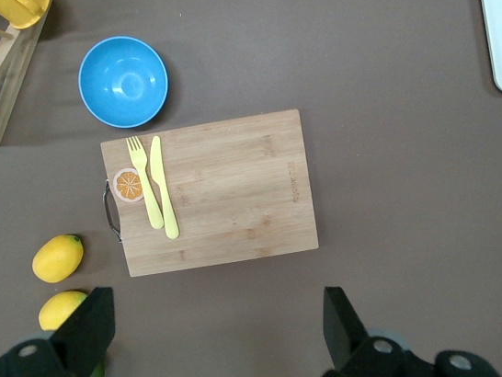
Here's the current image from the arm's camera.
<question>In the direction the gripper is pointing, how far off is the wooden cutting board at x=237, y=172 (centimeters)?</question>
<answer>About 42.5 centimetres</answer>
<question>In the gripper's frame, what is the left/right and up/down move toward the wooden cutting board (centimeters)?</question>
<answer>Right 0.2 centimetres, up 0.5 centimetres</answer>
